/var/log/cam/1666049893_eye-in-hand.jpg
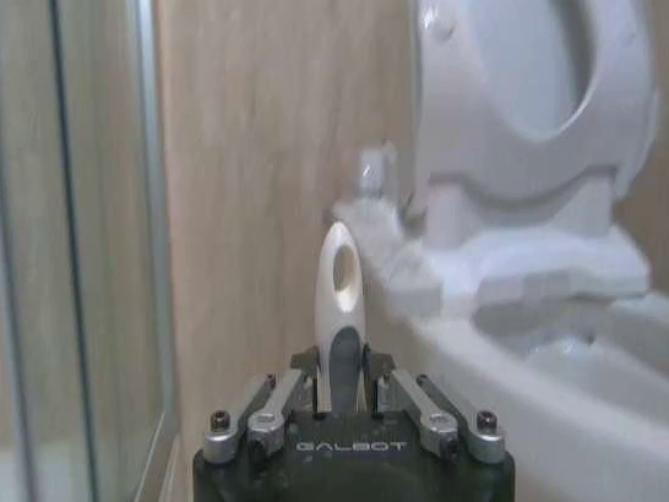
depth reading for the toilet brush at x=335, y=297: 20 cm
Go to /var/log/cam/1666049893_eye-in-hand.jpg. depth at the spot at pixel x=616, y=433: 32 cm
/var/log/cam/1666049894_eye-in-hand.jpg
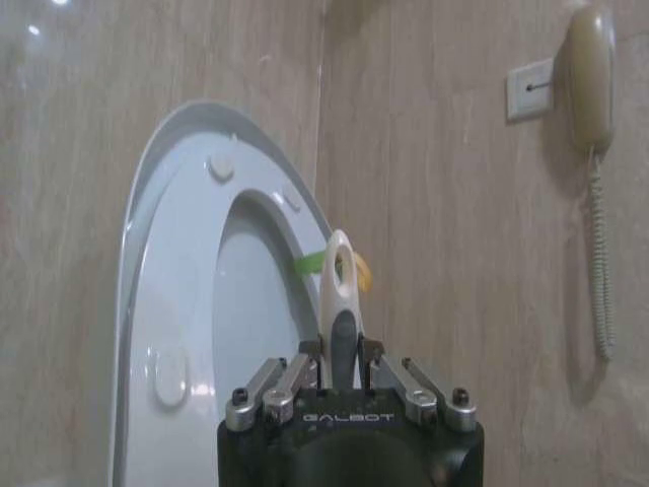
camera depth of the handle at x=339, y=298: 19 cm
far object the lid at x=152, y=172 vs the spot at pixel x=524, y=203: the spot at pixel x=524, y=203
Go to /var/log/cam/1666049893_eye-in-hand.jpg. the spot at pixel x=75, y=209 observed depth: 45 cm
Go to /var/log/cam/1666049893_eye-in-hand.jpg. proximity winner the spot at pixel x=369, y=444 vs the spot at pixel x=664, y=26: the spot at pixel x=369, y=444
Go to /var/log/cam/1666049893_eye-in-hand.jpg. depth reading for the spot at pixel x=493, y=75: 64 cm
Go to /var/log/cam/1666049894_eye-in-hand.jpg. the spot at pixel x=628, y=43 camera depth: 62 cm
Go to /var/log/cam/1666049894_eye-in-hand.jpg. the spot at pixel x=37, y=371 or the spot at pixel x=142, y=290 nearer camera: the spot at pixel x=142, y=290
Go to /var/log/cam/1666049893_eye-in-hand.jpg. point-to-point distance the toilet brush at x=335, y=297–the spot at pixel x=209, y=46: 74 cm
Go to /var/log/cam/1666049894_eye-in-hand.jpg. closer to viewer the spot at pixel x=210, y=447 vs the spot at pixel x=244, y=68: the spot at pixel x=210, y=447
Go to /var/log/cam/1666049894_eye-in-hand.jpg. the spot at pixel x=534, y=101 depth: 70 cm
